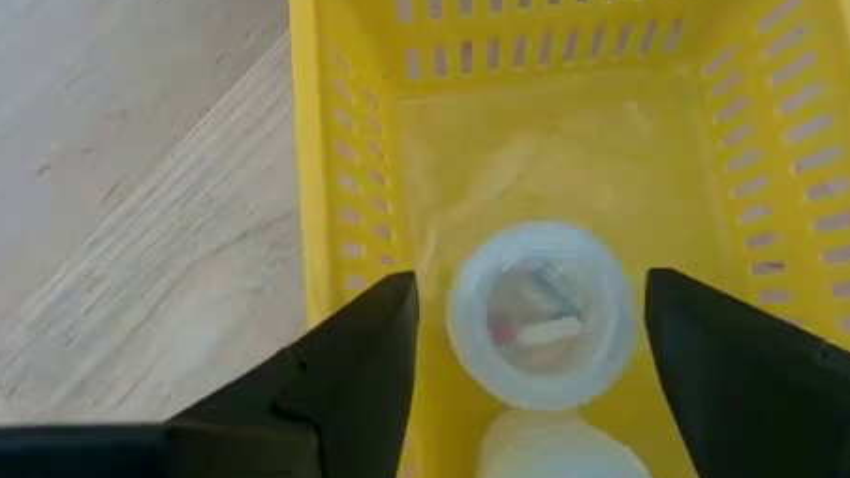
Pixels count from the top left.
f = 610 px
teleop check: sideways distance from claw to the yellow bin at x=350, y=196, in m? left by 0.035 m
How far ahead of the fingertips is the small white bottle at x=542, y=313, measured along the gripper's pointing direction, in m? 0.023 m
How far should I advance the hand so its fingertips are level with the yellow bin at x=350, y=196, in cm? 1.7 cm
